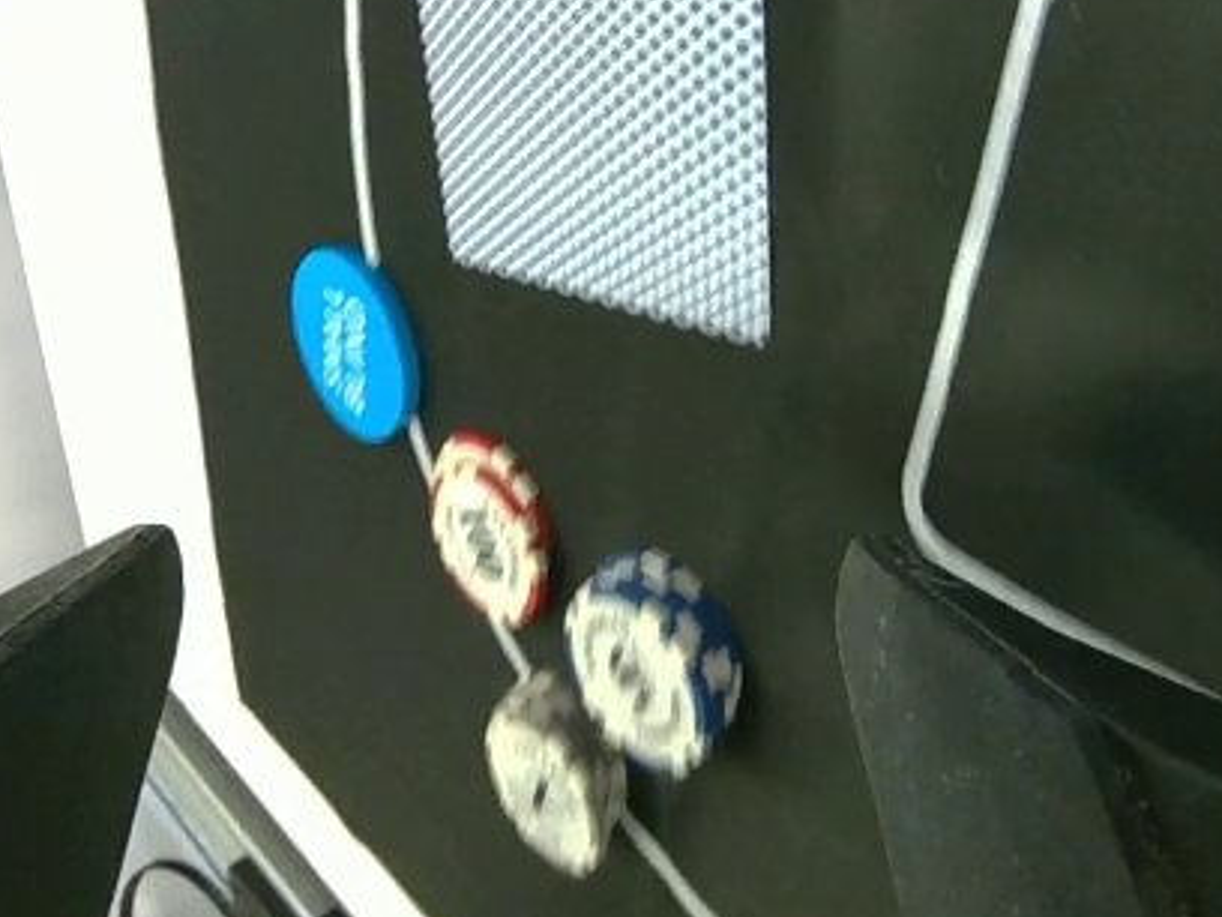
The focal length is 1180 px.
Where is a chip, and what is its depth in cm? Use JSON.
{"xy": [654, 648], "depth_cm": 22.6}
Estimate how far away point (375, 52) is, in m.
0.26
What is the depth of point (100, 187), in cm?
41.2
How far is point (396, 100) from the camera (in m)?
0.26
